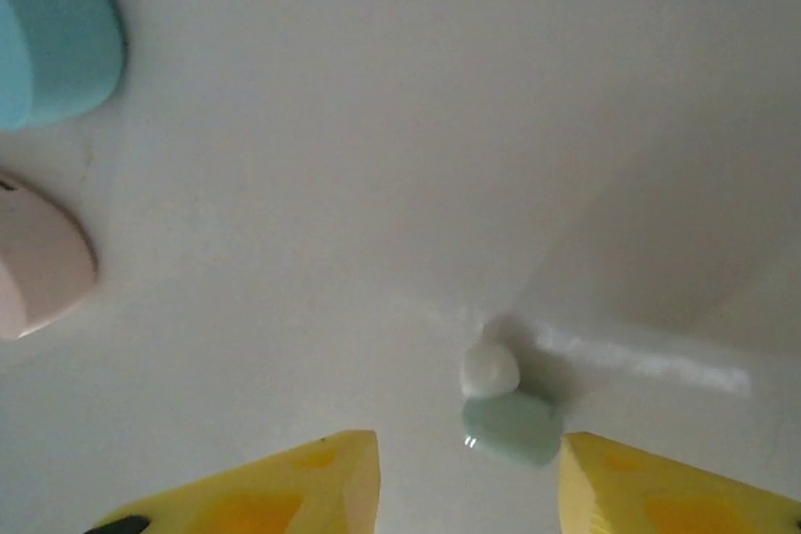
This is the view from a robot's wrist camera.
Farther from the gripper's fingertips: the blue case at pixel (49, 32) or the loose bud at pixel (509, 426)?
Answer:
blue case
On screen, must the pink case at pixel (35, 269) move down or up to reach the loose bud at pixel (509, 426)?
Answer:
down
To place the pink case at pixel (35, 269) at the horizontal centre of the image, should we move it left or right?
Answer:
right
